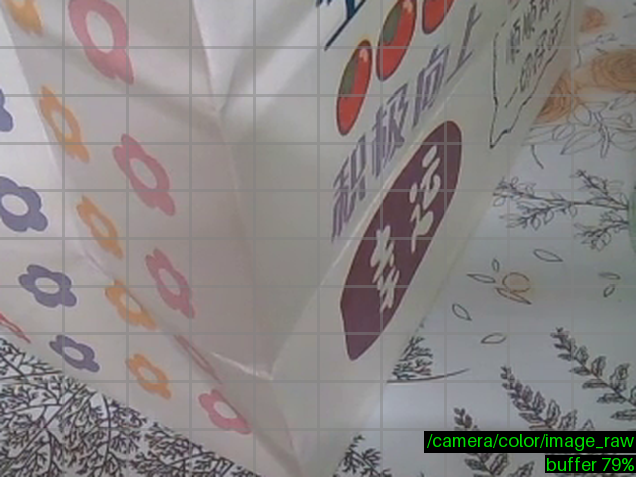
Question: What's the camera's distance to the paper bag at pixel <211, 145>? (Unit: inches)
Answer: 3.5 in

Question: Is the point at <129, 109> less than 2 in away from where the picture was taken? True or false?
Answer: false

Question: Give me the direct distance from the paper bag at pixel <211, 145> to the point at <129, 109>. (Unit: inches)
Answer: 0.6 in

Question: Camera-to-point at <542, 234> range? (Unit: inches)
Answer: 8.6 in

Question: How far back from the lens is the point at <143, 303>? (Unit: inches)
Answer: 5.6 in

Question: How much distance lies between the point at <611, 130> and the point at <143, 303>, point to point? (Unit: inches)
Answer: 7.1 in

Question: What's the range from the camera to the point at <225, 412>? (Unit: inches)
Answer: 6.2 in

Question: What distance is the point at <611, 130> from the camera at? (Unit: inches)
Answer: 9.9 in

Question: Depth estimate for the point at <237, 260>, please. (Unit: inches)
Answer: 4.1 in

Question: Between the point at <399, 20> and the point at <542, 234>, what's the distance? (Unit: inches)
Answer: 4.4 in

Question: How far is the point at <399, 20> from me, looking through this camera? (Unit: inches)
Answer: 5.0 in

